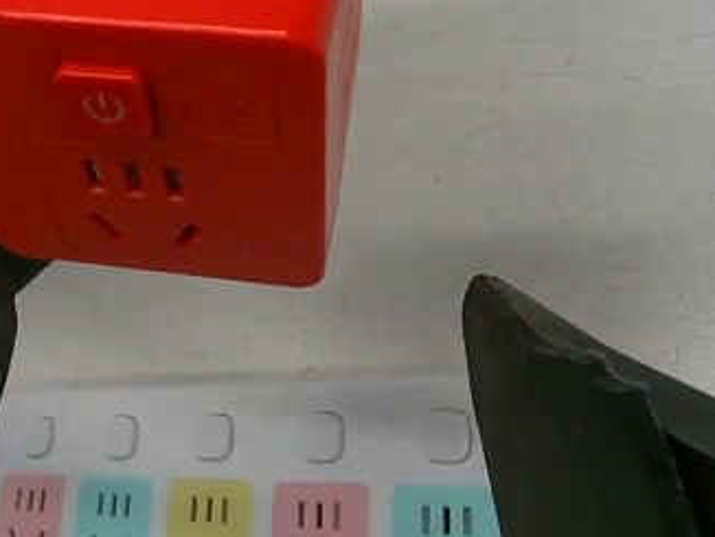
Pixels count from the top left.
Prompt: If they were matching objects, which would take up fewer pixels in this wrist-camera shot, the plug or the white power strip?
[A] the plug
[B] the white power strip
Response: B

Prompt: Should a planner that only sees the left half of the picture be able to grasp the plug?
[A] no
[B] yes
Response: B

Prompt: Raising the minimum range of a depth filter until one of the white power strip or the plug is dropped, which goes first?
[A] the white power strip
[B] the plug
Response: B

